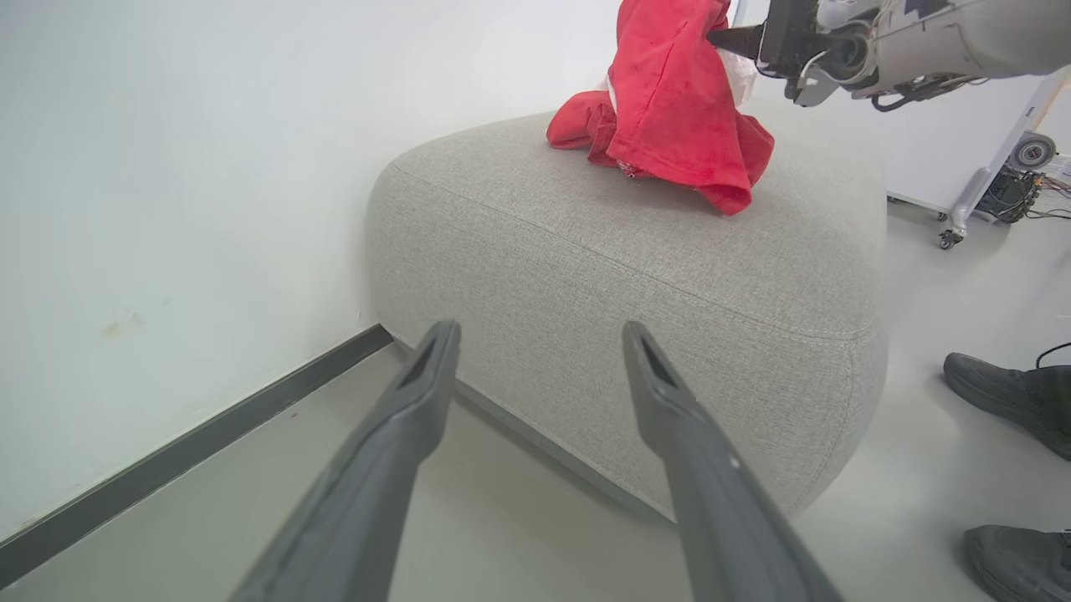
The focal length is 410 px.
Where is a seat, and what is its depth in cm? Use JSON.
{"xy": [669, 276], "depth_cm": 33.1}
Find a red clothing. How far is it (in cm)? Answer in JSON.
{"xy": [678, 109], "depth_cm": 32.6}
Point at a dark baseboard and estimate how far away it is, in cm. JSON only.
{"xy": [210, 444], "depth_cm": 51.1}
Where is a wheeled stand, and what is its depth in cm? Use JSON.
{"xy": [962, 210], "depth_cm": 124.9}
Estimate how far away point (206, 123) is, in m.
0.367
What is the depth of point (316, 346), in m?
0.599
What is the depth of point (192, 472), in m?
0.493
